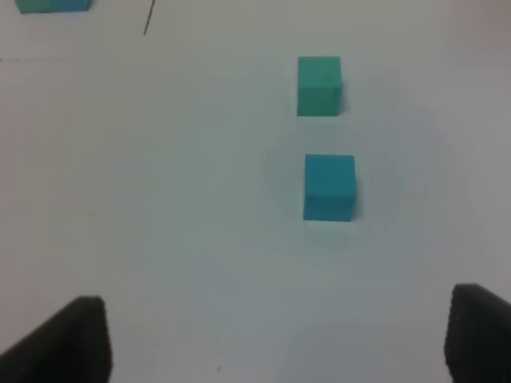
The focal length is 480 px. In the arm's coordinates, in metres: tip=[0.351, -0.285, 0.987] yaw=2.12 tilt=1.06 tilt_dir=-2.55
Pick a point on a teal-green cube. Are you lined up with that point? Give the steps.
Teal-green cube: at (320, 77)
Where the gripper would land if it went straight down: below the image
Offset right in the image ≈ 0.052 m
Offset up in the image ≈ 0.309 m
Image right, in the arm's axes = (cos(yaw), sin(yaw)) = (cos(2.12), sin(2.12)) = (-0.522, 0.853)
Image up, in the arm's axes = (-sin(yaw), cos(yaw)) = (-0.853, -0.522)
Move = offset right * image right + offset up * image up = 0.052 * (-0.522, 0.853) + 0.309 * (-0.853, -0.522) = (-0.291, -0.117) m
New position = tip + move = (0.351, -0.285) + (-0.291, -0.117) = (0.060, -0.402) m
Length of the move = sqrt((-0.291)^2 + (-0.117)^2) = 0.314 m
Lined up (within 0.02 m)? 0.314 >= 0.02, so no
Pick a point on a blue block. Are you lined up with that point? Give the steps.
Blue block: at (330, 183)
Where the gripper would land if it went straight down: below the image
Offset right in the image ≈ 0.049 m
Offset up in the image ≈ 0.189 m
Image right, in the arm's axes = (cos(yaw), sin(yaw)) = (cos(2.12), sin(2.12)) = (-0.522, 0.853)
Image up, in the arm's axes = (-sin(yaw), cos(yaw)) = (-0.853, -0.522)
Move = offset right * image right + offset up * image up = 0.049 * (-0.522, 0.853) + 0.189 * (-0.853, -0.522) = (-0.187, -0.057) m
New position = tip + move = (0.351, -0.285) + (-0.187, -0.057) = (0.164, -0.342) m
Length of the move = sqrt((-0.187)^2 + (-0.057)^2) = 0.195 m
Lined up (within 0.02 m)? 0.195 >= 0.02, so no
